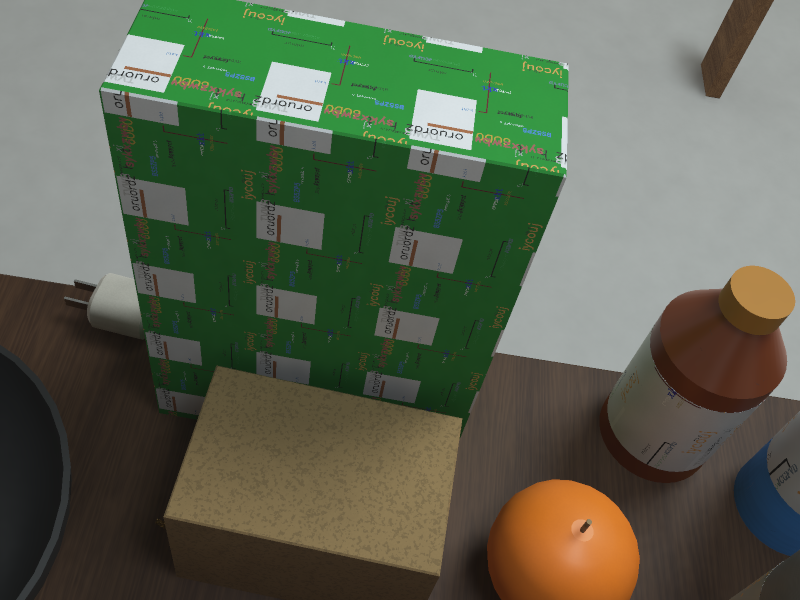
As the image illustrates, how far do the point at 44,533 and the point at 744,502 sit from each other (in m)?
0.358

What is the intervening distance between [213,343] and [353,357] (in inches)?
2.60

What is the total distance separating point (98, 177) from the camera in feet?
4.924

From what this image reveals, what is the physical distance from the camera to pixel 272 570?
39.5 cm

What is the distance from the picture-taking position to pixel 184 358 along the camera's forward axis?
1.395 ft

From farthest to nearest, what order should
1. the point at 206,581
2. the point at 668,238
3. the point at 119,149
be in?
the point at 668,238 → the point at 206,581 → the point at 119,149

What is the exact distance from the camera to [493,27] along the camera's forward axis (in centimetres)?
188.8

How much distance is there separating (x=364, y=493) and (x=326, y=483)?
0.017m

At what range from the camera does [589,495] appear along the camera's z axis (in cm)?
41.2

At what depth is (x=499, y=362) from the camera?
0.523m

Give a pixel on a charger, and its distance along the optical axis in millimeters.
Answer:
(112, 305), 483 millimeters

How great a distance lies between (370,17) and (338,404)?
1.584 metres

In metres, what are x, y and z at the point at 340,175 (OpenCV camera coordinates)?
(-0.021, -0.044, 0.311)

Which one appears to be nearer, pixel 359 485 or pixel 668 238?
pixel 359 485

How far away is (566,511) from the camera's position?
40.2cm

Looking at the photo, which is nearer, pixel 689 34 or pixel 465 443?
pixel 465 443

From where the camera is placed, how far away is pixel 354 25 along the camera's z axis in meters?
0.329

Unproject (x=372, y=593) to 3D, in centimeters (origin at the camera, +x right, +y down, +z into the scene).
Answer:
(-1.2, 13.2, 39.6)
